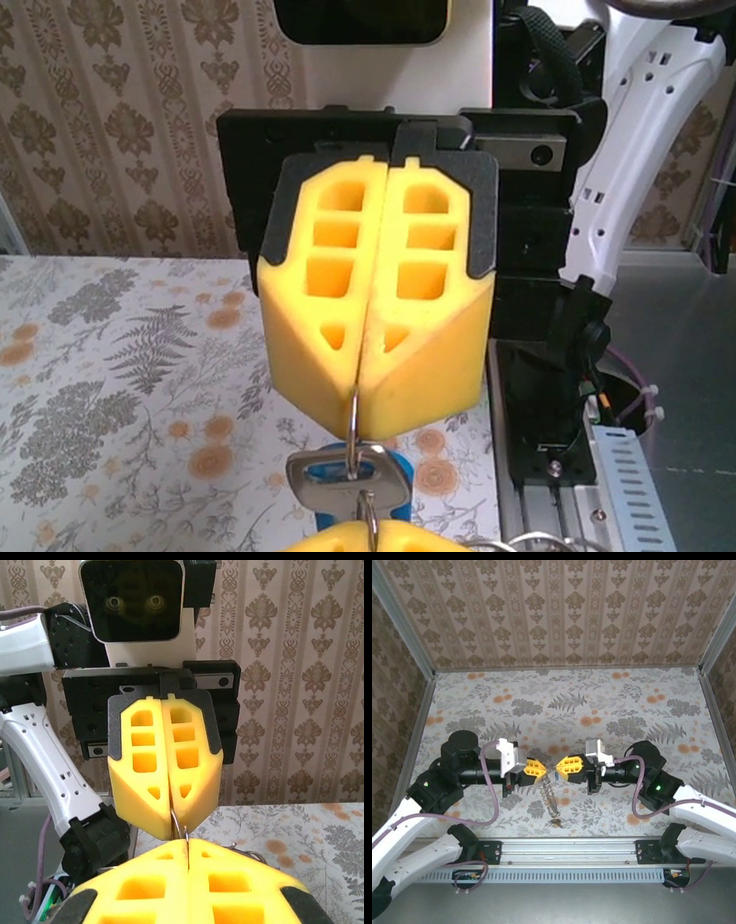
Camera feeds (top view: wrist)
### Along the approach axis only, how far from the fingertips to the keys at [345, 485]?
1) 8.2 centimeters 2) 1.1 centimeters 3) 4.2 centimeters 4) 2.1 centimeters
4

